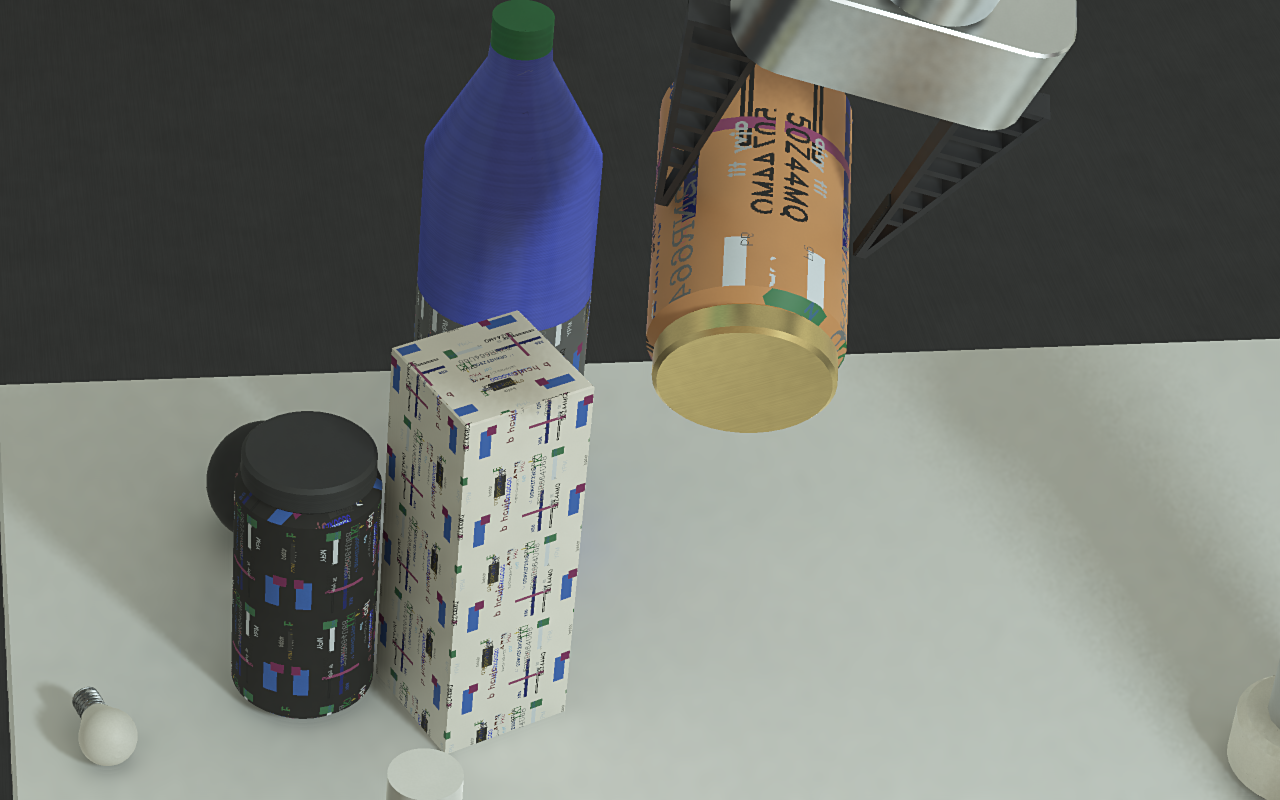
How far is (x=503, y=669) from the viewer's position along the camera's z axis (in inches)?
68.53

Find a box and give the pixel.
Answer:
[481, 528]

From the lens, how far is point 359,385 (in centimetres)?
198.8

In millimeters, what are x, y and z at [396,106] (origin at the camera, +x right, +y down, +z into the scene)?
(-245, -295, 3604)

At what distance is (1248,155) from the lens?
366.1 centimetres

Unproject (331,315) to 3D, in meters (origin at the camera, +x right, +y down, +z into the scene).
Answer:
(-0.285, -0.078, 3.307)

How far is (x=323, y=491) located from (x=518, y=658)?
137mm

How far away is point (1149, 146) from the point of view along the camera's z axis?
366.0cm

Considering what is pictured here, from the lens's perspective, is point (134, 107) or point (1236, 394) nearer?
point (1236, 394)

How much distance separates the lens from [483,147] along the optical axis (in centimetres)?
172.6

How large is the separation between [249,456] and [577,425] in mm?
158

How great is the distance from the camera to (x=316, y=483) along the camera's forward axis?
5.518 ft

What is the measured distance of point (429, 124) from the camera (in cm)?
358.2

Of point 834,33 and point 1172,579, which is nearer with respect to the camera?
point 834,33

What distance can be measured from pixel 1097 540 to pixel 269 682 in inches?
18.47

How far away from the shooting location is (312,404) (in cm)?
197.1

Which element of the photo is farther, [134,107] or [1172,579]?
[134,107]

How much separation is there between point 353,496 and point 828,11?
0.435 m
